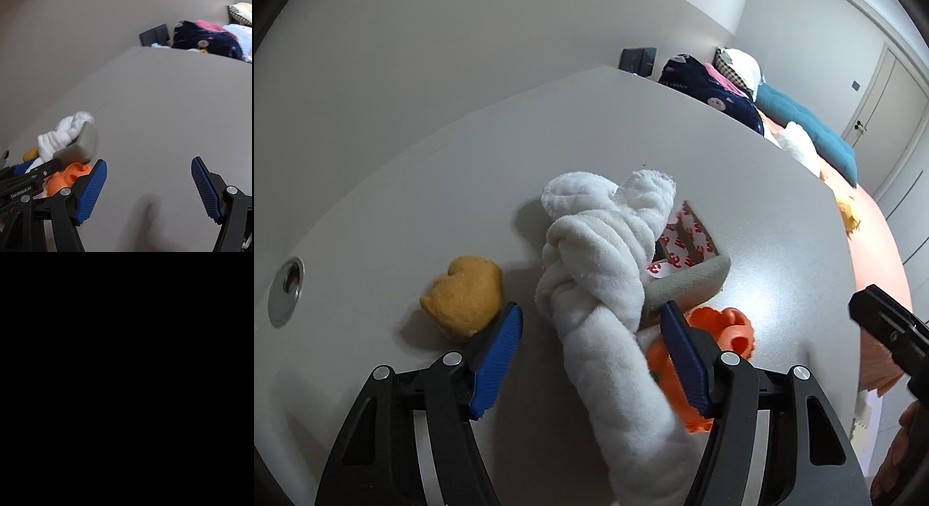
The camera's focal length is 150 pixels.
- Does the surface at (147,16) or the surface at (165,228) sit farther from the camera?
- the surface at (147,16)
- Which of the surface at (228,73) or the surface at (196,154) is the shorter distance from the camera?
- the surface at (196,154)
- Which object lies further away from the lens, the surface at (224,209) or the surface at (168,35)?
- the surface at (168,35)
- what is distance of the surface at (133,241) to the camera
- about 12 cm
- Taking depth into account, what's the distance between the surface at (133,241) and the surface at (224,209)?
- about 11 cm
